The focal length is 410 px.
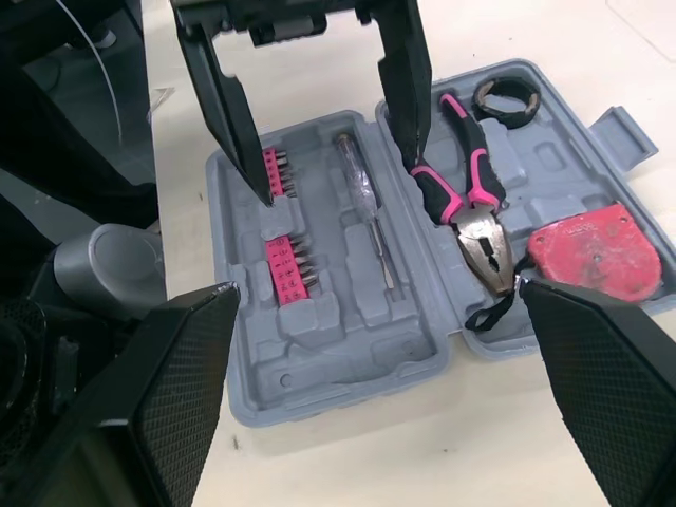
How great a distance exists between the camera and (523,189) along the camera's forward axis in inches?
10.19

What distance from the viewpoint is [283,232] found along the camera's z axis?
26.4 cm

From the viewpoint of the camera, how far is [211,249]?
0.951ft

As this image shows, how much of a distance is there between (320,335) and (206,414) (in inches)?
6.24

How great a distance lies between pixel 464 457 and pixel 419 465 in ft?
0.07

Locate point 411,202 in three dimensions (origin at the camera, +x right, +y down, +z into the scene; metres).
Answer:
(0.046, -0.032, 0.261)

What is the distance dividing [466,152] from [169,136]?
0.25 metres

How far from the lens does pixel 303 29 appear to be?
0.18 metres

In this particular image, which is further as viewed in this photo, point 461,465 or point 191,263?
point 191,263

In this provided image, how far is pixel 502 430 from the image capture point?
8.04 inches

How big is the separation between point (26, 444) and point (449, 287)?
0.905 ft

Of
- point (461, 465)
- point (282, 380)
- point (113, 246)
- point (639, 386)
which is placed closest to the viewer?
point (639, 386)

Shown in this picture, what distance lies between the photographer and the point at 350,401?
21.1cm

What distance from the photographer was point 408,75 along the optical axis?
0.593ft

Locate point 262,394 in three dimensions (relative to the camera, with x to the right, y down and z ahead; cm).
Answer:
(-4.2, 7.8, 22.8)

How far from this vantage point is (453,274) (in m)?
0.23

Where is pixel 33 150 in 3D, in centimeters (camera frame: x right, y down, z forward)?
(-58.0, -19.6, 78.3)

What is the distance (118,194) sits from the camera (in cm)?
91.0

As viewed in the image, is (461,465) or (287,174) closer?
(461,465)

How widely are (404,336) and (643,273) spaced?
12.7 centimetres

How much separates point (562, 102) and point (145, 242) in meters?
0.38

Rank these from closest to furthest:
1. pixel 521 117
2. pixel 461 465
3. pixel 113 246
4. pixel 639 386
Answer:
pixel 639 386 → pixel 461 465 → pixel 521 117 → pixel 113 246

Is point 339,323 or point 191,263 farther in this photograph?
point 191,263
